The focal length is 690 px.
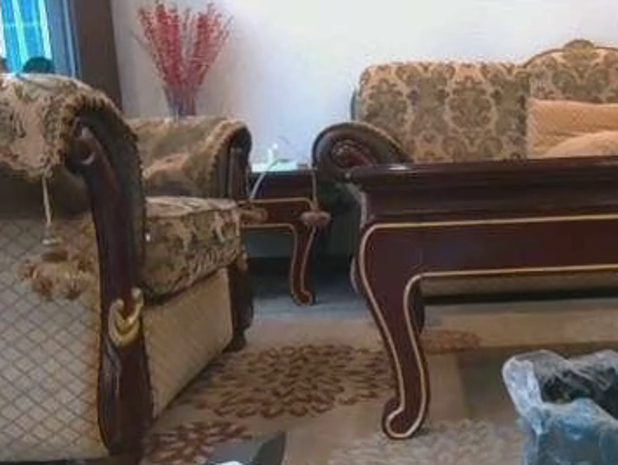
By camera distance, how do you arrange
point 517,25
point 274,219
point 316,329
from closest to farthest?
point 316,329
point 274,219
point 517,25

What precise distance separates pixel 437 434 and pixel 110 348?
61.1cm

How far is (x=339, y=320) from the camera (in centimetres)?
232.4

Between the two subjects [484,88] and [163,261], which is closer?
[163,261]

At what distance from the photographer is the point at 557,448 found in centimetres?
64.0

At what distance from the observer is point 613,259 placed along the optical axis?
1186 millimetres

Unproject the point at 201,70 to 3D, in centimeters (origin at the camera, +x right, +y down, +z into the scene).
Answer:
(-47.6, -73.3, 331.8)

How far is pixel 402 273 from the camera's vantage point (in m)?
1.245

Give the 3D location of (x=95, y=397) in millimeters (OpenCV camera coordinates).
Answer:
(-347, 273, 1170)

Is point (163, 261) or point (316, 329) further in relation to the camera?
point (316, 329)

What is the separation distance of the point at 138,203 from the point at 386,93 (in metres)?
1.922

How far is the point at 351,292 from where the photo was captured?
2769mm

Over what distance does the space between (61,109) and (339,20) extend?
248.6 cm

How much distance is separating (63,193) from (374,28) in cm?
248.4

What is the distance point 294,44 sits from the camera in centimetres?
336.1

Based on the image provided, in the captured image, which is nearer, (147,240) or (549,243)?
(549,243)

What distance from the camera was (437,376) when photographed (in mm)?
1622

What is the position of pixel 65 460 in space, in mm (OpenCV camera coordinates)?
(-441, 418, 1297)

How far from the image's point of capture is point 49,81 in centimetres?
105.2

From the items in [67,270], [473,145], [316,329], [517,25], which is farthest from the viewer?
[517,25]

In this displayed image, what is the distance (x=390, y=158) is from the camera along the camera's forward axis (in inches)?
96.11

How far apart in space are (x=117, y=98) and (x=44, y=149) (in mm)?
2558

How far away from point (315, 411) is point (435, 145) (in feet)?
5.765
